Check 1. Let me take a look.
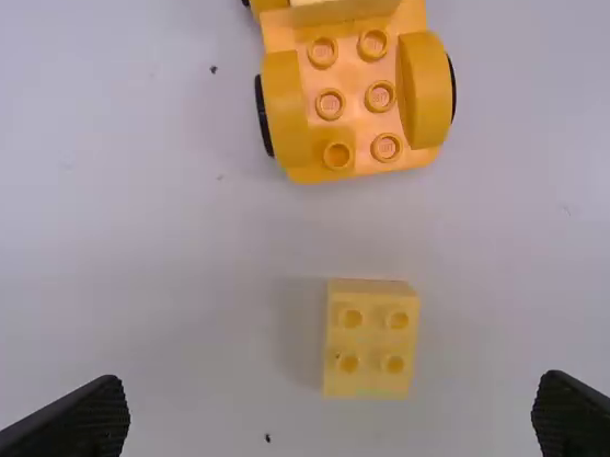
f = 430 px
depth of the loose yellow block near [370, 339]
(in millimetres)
~145 millimetres
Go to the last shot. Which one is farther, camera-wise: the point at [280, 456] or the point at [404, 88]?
The point at [280, 456]
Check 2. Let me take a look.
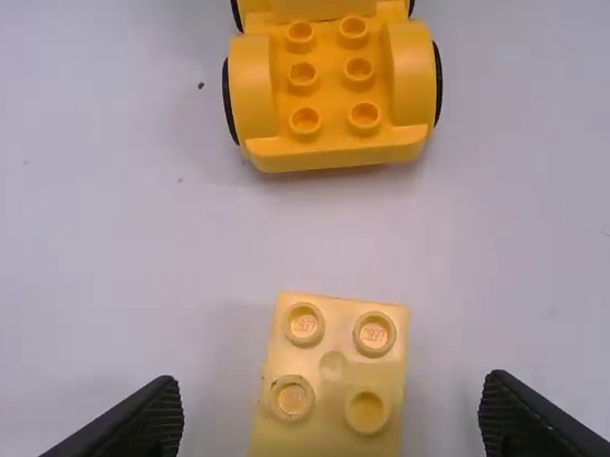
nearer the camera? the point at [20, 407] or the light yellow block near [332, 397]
The light yellow block near [332, 397]
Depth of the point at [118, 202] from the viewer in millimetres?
~138 millimetres
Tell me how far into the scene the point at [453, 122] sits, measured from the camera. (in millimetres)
~138 millimetres
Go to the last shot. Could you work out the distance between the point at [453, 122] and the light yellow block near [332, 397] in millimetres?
~96 millimetres
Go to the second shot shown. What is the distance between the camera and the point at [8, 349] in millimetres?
~123 millimetres
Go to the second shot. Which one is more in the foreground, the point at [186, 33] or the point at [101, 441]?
The point at [101, 441]
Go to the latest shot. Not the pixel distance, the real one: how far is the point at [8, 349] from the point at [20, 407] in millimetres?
~17 millimetres
